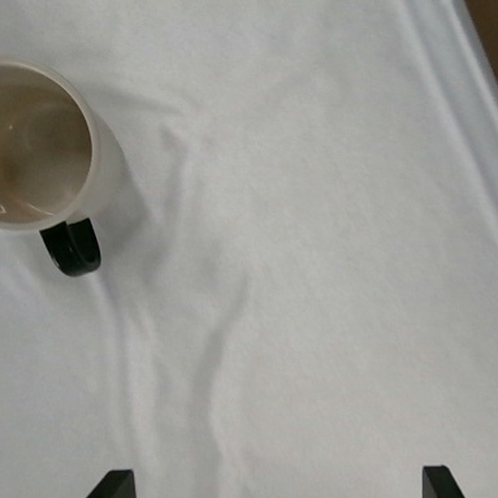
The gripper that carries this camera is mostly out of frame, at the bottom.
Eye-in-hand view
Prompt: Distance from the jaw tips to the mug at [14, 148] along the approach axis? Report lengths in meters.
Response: Roughly 0.193 meters ahead of the tips.

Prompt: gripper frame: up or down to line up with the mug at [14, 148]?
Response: For pointing at the mug at [14, 148], the required vertical shift in gripper coordinates is up.

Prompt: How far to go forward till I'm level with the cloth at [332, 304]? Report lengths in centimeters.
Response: Around 24.2 centimeters to go.

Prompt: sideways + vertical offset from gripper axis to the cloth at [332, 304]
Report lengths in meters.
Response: It's 0.028 meters to the right and 0.023 meters up.

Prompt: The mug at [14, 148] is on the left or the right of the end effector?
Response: Left, judging by the image.

